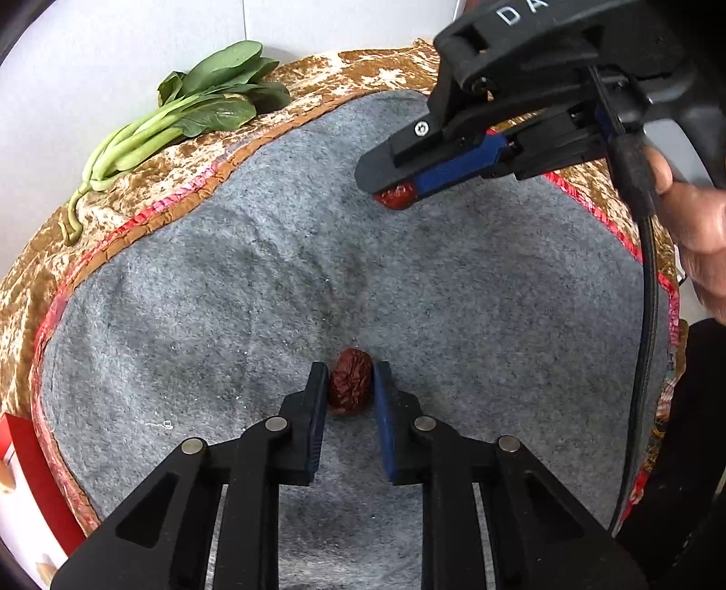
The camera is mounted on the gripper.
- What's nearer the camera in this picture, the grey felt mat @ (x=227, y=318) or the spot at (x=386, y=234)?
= grey felt mat @ (x=227, y=318)
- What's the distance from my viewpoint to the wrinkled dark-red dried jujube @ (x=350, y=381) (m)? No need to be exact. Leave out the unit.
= 0.11
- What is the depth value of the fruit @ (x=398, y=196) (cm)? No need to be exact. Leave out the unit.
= 11
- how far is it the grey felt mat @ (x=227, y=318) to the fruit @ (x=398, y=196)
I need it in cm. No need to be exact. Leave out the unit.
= 9
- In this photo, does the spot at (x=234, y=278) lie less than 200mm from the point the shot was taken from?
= Yes
